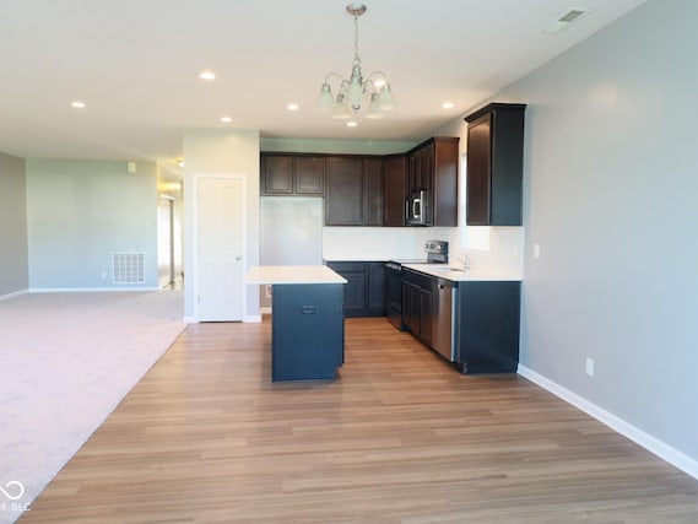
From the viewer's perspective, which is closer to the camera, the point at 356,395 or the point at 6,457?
the point at 6,457

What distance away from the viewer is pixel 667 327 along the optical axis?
2.65 meters

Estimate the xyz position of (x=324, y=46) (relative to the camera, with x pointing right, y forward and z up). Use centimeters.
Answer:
(-18, 351, 161)

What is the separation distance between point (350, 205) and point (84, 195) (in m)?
5.68

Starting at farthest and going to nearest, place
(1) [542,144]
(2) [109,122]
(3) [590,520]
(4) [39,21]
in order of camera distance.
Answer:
(2) [109,122] → (1) [542,144] → (4) [39,21] → (3) [590,520]

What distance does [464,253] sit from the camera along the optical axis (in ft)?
18.1

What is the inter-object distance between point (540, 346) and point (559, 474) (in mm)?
1606

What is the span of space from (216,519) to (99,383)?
233 centimetres

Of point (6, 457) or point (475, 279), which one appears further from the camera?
point (475, 279)

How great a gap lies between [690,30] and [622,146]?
2.31 feet

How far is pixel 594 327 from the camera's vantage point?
10.7 feet

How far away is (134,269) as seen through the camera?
9537mm

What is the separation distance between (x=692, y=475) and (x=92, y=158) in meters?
9.96

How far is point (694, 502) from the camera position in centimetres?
221

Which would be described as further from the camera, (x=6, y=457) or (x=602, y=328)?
(x=602, y=328)

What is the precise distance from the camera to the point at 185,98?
16.0 feet

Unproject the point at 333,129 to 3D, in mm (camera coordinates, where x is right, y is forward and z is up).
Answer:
(-218, 6451, 1816)

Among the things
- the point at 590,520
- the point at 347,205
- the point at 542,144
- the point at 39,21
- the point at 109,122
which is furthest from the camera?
the point at 347,205

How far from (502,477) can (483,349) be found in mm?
1843

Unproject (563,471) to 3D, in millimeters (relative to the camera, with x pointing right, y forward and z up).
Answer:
(1133, 2475, -1107)

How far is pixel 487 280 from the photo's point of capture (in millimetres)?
4140

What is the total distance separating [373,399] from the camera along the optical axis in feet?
11.7

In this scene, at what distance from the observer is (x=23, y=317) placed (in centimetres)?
669
